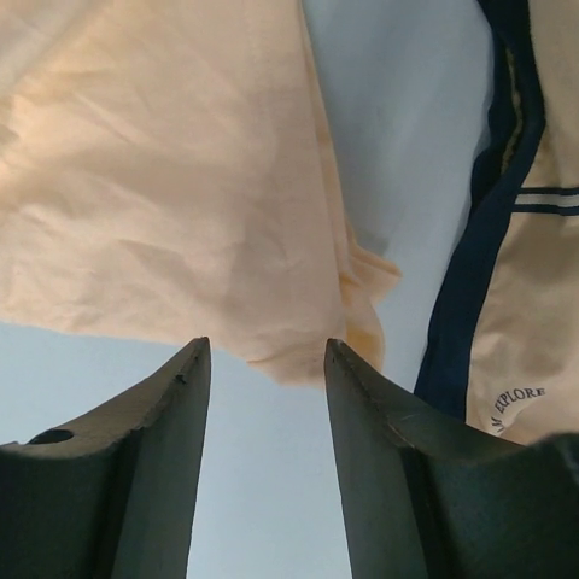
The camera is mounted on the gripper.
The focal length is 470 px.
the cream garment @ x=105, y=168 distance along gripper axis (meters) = 0.065
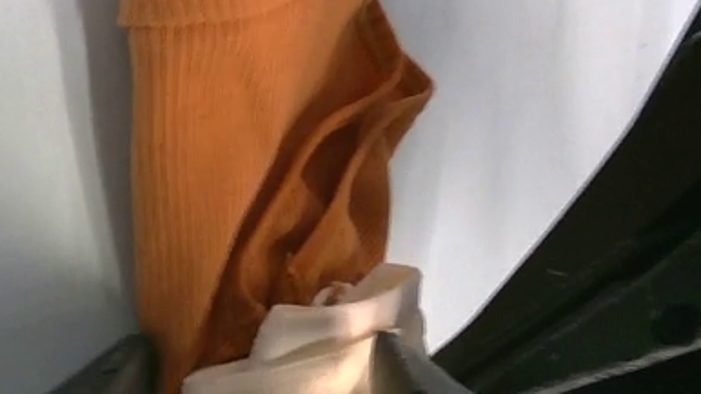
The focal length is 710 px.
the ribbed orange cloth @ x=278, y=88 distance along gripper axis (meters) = 0.033
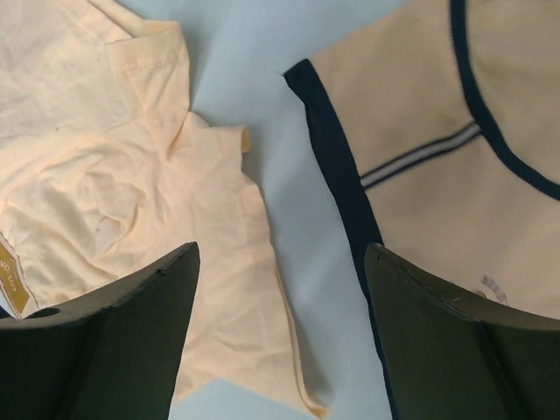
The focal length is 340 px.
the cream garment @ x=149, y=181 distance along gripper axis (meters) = 0.078
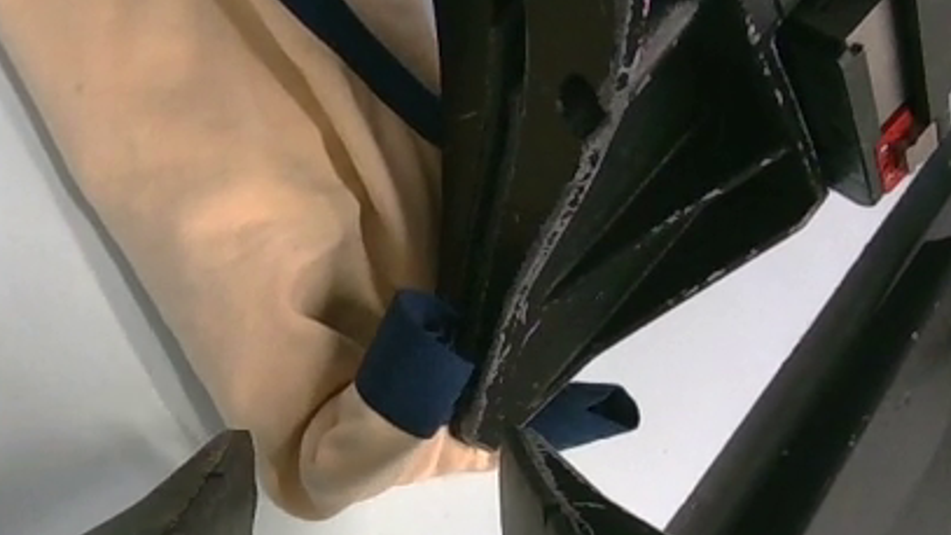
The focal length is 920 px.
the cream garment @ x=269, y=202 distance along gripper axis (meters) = 0.037
